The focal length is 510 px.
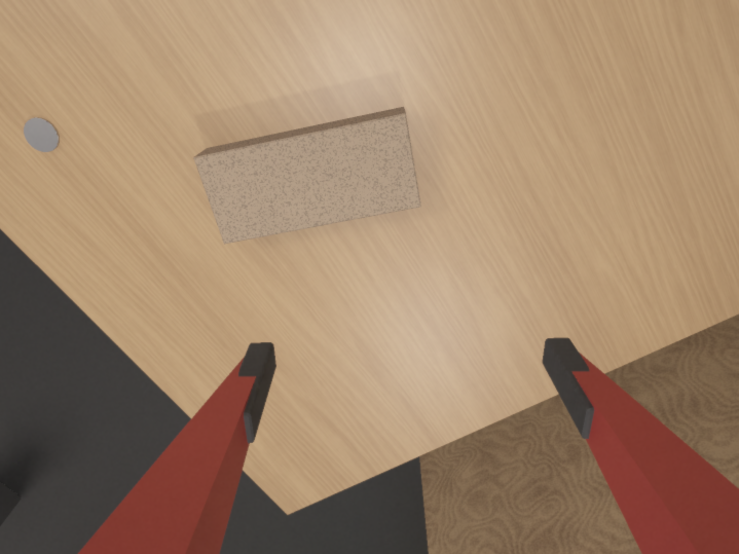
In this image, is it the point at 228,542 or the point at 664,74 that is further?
the point at 228,542

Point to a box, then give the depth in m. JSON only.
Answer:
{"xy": [310, 176], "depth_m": 0.273}

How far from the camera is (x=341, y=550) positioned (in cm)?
182.5

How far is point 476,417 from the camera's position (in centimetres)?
37.6

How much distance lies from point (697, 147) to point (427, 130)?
6.02 inches

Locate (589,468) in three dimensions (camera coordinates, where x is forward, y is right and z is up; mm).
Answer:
(628, 272, -236)

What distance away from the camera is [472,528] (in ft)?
2.141

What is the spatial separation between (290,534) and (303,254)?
1755 mm

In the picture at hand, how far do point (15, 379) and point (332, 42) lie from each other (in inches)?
65.91

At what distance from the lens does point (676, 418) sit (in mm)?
616

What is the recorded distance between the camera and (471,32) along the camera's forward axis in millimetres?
263

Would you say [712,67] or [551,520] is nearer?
[712,67]

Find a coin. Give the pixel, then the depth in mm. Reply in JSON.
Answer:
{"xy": [41, 135], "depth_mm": 289}

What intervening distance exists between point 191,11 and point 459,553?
0.642 metres

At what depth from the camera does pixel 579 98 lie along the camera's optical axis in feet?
0.908

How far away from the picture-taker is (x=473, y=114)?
281 millimetres

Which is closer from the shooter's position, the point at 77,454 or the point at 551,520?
the point at 551,520

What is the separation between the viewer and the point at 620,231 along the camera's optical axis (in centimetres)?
31.0

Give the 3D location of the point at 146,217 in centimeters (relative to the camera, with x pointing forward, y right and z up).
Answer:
(31.1, -13.7, 3.7)
